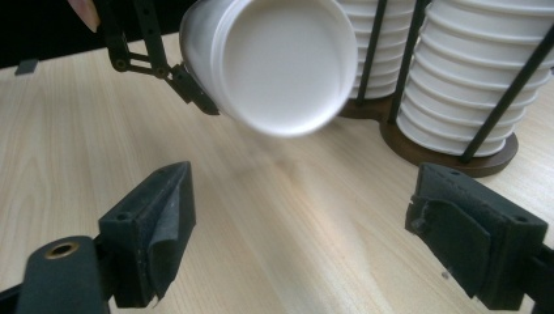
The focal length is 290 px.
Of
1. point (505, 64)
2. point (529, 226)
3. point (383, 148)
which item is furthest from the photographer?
point (383, 148)

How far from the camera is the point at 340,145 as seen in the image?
245 mm

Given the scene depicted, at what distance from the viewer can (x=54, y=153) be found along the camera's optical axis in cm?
24.6

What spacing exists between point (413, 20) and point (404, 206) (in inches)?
5.15

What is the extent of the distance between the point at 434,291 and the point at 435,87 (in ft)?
0.43

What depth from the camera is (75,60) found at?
14.86 inches

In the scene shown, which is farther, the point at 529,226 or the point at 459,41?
the point at 459,41

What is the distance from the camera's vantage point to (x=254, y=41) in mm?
121

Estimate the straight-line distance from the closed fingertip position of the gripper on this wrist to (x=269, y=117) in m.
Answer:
0.04

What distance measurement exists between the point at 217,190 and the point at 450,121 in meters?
0.17

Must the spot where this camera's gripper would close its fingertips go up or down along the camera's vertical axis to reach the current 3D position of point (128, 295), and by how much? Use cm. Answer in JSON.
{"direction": "down", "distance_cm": 2.4}

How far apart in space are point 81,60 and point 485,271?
466mm

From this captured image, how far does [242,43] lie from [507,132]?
0.20 metres

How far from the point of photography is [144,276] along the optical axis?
2.46 inches

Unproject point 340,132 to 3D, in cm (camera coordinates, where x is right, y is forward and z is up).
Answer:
(5.8, 25.8, 2.2)

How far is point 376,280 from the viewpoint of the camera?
16.0 cm

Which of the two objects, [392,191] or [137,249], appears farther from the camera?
[392,191]

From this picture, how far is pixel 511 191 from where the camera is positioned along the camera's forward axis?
0.20 meters

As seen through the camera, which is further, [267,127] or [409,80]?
[409,80]

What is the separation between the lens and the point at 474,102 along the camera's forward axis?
185 mm

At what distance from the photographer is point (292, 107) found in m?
0.14

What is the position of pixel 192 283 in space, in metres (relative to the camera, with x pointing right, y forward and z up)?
(-0.048, 0.162, -0.072)

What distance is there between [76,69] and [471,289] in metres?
0.44

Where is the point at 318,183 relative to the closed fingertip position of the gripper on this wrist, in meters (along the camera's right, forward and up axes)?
(0.022, 0.101, -0.014)

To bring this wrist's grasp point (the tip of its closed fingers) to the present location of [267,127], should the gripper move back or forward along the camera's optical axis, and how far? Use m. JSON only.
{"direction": "forward", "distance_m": 0.023}

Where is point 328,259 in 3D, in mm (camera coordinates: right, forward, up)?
(31, 170, -62)

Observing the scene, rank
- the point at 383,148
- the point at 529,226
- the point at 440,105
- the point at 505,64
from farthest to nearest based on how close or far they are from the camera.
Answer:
1. the point at 383,148
2. the point at 440,105
3. the point at 505,64
4. the point at 529,226
